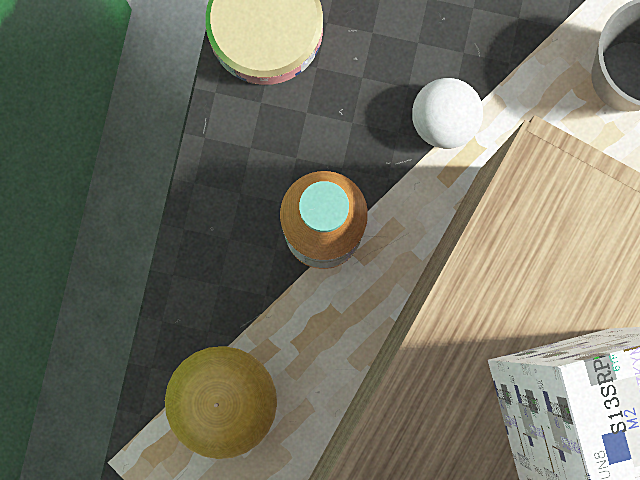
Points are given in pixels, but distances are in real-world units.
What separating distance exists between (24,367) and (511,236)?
0.938 meters

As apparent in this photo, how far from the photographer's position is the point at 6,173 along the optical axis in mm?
1260

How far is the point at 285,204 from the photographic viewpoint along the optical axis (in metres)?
0.812

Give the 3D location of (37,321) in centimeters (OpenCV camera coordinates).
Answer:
(-34.2, 9.9, 154.0)

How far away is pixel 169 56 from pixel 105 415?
1.568 feet

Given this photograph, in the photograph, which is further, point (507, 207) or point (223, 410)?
point (223, 410)

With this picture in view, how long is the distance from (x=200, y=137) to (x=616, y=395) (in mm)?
503

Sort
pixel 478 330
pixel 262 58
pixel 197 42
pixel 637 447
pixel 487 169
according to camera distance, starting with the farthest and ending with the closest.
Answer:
pixel 197 42
pixel 262 58
pixel 487 169
pixel 478 330
pixel 637 447

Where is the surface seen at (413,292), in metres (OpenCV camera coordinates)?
(0.067, 0.037, 0.905)

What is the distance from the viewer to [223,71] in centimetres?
94.6

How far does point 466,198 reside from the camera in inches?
35.21

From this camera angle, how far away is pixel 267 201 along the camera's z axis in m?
0.938

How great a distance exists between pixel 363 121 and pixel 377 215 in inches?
2.79

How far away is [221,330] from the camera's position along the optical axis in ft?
3.054

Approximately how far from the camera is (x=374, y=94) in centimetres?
94.5

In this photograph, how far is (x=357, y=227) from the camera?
806 mm

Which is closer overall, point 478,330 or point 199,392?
point 478,330
